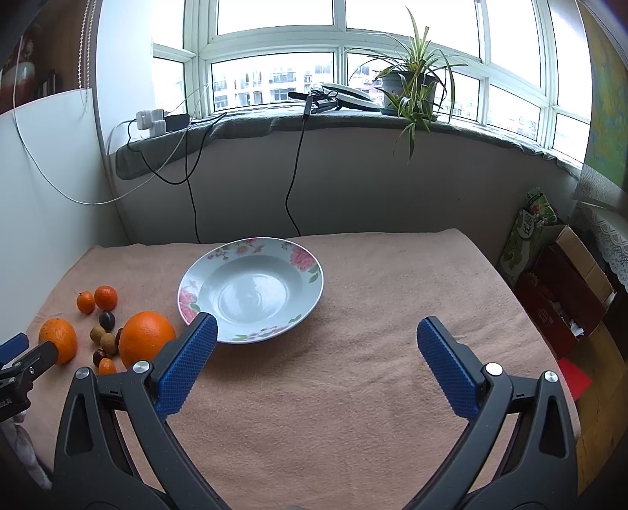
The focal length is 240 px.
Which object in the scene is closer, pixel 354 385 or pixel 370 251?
pixel 354 385

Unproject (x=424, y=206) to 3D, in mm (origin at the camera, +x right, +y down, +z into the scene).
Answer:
(263, -100, 540)

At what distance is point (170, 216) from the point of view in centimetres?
50.8

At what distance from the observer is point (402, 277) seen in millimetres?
315

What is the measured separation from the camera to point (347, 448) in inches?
5.66

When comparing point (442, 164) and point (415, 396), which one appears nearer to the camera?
point (415, 396)

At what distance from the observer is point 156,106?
2.095 ft

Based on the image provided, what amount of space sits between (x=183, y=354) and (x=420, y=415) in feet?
0.65

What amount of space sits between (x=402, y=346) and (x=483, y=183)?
1.729 feet

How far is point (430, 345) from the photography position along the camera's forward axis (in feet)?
0.29

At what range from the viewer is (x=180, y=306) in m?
0.24

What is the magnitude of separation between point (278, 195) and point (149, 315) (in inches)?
14.22

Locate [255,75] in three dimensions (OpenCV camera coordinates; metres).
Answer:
(-0.308, -0.881, 0.982)

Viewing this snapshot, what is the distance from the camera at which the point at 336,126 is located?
433 millimetres

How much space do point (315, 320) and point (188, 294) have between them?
156mm

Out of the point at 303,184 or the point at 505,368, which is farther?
the point at 303,184

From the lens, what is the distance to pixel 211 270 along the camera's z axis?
1.011ft

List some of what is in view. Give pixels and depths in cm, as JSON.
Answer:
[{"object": "large orange", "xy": [147, 337], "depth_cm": 17.8}, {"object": "floral white plate", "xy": [310, 266], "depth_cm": 30.1}, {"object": "potted plant", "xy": [408, 86], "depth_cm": 35.4}]
